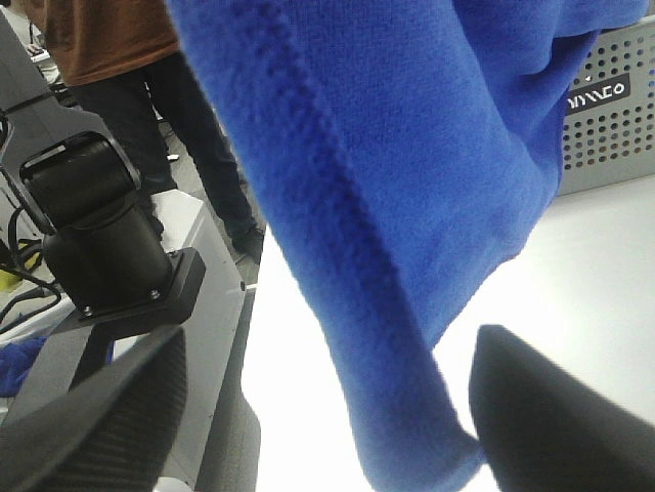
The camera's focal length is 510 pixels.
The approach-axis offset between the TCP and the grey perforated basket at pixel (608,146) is thirty-four centimetres.
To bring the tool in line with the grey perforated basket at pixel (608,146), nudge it right.
